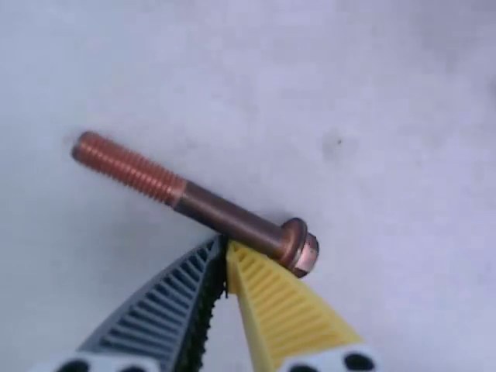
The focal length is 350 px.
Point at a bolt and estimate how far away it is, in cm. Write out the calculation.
Position in the image: (194, 202)
Edges: (81, 134), (316, 257)
Span in the image = √((316 − 81)² + (257 − 134)²) = 265 px
Physical span ≈ 8.7 cm
Distance = focal length × physical span ÷ span in the image = 350 × 8.7 ÷ 265 = 11.5 cm
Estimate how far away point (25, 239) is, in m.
0.114
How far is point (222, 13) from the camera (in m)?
0.090
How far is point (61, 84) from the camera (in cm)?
9.1
